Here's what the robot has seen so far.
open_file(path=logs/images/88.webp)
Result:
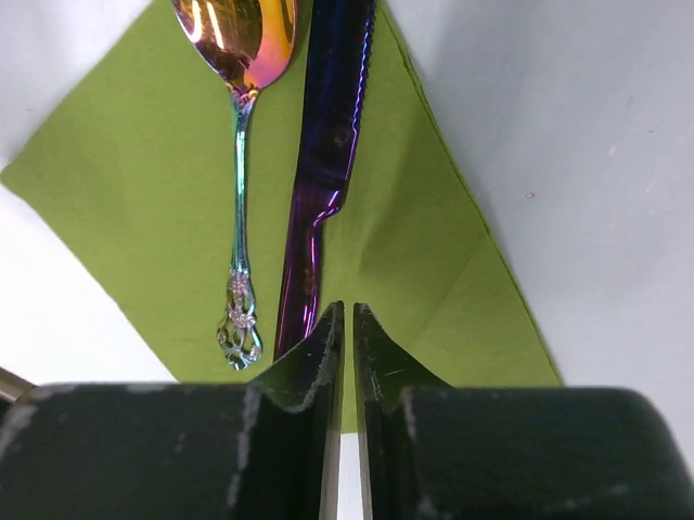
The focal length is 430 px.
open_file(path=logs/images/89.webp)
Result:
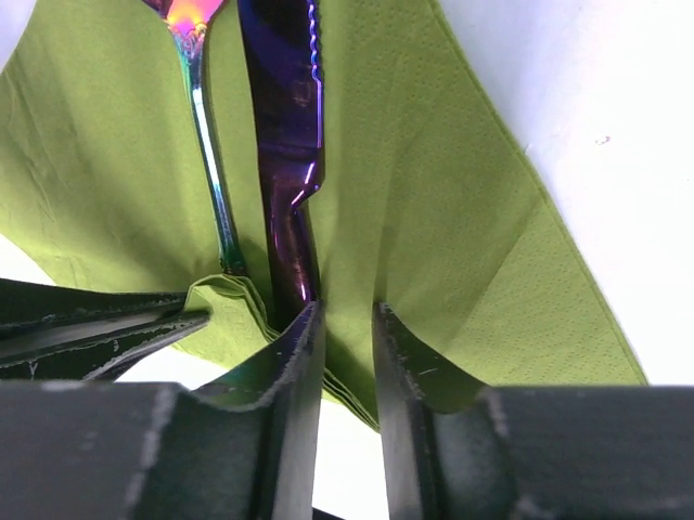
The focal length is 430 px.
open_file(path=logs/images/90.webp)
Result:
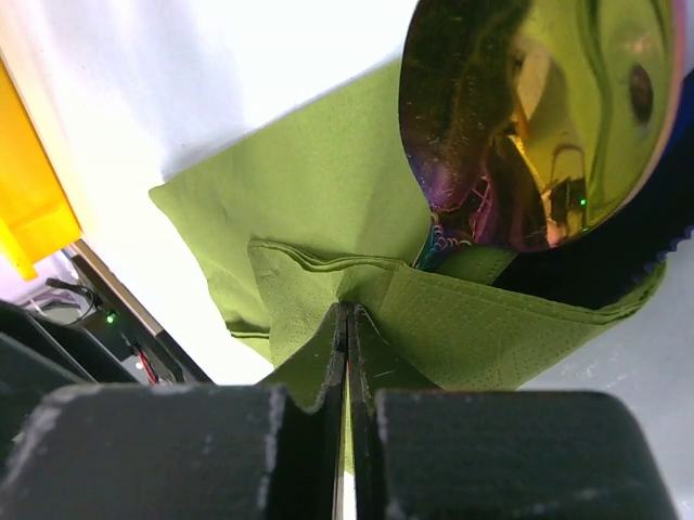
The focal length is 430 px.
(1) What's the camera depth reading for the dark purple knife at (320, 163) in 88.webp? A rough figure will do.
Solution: About 14 centimetres.
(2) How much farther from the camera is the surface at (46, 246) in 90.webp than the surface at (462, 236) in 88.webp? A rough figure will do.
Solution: 25 centimetres.
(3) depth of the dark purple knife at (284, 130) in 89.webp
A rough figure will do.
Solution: About 11 centimetres.
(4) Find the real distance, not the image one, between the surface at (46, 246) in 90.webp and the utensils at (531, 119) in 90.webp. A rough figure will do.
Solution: About 45 centimetres.
